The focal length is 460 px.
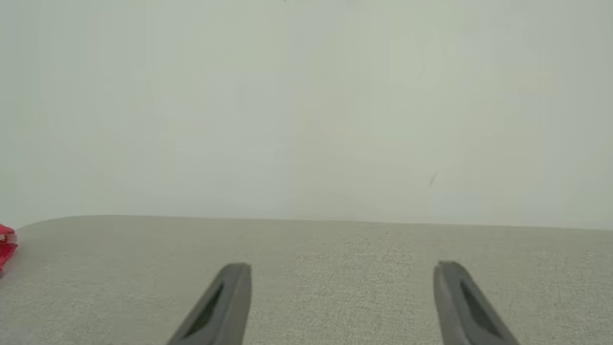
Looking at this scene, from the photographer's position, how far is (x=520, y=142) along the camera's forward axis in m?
0.56

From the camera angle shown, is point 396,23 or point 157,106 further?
point 157,106

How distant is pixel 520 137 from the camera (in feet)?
1.82

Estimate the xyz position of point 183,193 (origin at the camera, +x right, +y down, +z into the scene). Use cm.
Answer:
(-19.4, 3.5, 76.3)

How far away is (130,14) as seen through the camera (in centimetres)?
70.1

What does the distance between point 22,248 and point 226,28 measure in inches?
14.51

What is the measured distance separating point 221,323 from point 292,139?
1.912 feet

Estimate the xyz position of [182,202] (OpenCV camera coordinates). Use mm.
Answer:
(-198, 49, 769)

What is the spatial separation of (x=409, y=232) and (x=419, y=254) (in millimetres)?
54

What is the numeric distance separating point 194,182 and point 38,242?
0.782 feet

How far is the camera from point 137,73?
2.384 ft

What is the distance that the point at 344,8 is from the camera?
0.59 m

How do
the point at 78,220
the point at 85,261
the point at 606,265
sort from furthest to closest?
the point at 78,220 → the point at 85,261 → the point at 606,265

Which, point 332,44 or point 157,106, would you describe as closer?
point 332,44

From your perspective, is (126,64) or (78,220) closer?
(78,220)

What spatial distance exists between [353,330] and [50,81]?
68.7 cm

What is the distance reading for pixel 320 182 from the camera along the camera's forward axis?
2.200 feet

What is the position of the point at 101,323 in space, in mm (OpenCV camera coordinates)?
(-163, 120, 366)

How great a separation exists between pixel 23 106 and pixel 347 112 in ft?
1.80

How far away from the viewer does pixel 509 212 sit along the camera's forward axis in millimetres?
584

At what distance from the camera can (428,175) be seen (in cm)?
61.1

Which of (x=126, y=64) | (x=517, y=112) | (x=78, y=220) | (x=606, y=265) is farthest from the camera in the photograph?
(x=126, y=64)

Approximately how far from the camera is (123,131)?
768 millimetres
